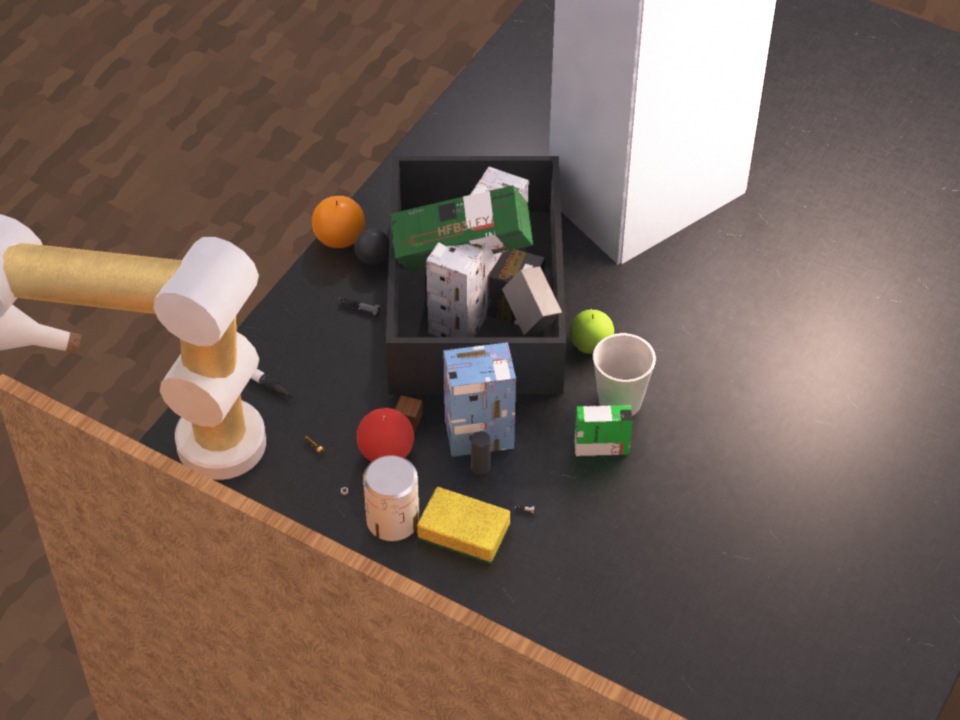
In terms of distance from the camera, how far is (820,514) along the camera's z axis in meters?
2.710

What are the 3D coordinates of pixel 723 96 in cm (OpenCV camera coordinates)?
(36.7, -39.7, 287.9)

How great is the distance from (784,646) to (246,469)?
0.799 metres

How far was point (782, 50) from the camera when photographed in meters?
3.326

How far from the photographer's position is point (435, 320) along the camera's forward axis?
288.5 centimetres

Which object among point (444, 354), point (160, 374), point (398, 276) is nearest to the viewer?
point (444, 354)

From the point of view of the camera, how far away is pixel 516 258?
2.889 meters

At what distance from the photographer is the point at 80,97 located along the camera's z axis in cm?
459.7

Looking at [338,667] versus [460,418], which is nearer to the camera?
[338,667]

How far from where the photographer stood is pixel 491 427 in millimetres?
2733

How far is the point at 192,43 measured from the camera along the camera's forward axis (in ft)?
15.483

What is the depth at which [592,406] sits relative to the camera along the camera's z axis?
272.7cm

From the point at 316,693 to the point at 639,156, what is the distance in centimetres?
92.3

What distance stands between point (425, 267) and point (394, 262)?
2.05 inches

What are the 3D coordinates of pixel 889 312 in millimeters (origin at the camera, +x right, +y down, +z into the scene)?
(632, -73, 2947)

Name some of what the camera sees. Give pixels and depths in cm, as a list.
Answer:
- cylinder (480, 452): 271.0 cm

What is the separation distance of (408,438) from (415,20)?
2.262 metres

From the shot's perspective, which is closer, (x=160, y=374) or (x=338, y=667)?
(x=338, y=667)
